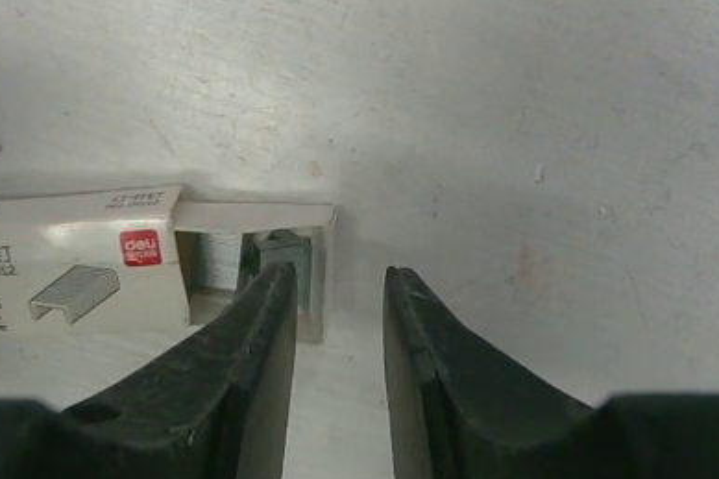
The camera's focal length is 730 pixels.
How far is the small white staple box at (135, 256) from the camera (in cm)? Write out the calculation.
True size ≈ 3.3 cm
Endpoints: (134, 330), (137, 189)
Size in the image = √((137 - 134)² + (330 - 189)²) = 141 px
Depth = focal length × true size / size in the image = 730 × 3.3 / 141 = 17.1 cm
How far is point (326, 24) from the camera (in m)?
0.157
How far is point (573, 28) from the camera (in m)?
0.151
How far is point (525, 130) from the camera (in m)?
0.159
